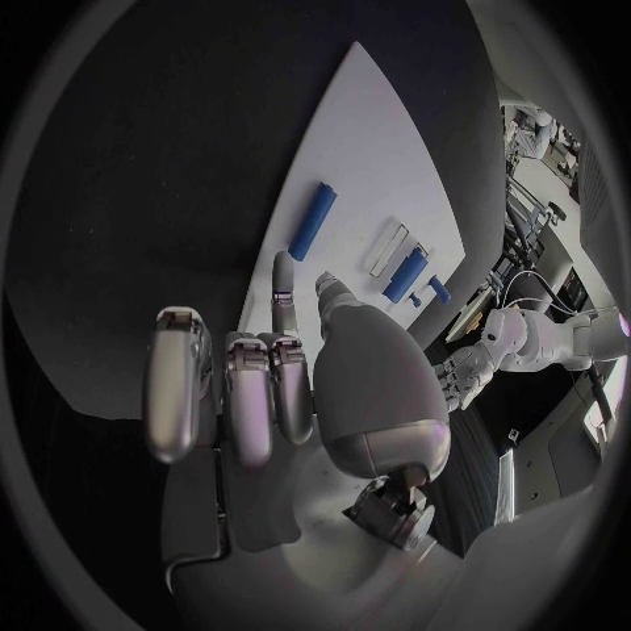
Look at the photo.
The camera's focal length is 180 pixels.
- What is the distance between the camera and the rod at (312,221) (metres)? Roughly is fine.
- 0.12 metres
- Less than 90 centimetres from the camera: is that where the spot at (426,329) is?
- yep
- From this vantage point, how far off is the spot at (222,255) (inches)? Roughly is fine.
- 5 inches
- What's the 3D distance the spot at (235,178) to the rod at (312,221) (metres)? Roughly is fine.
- 0.06 metres
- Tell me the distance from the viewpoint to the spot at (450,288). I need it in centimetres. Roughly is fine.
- 38 centimetres
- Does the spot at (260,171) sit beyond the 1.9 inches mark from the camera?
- yep
